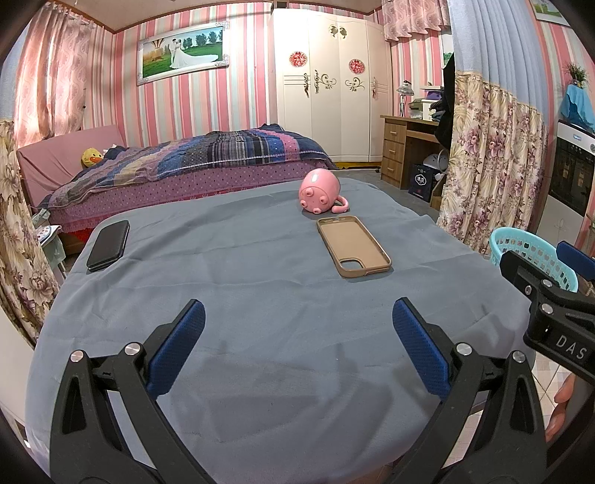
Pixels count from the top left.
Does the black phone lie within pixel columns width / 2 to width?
No
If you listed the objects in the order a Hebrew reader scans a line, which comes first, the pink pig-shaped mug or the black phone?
The pink pig-shaped mug
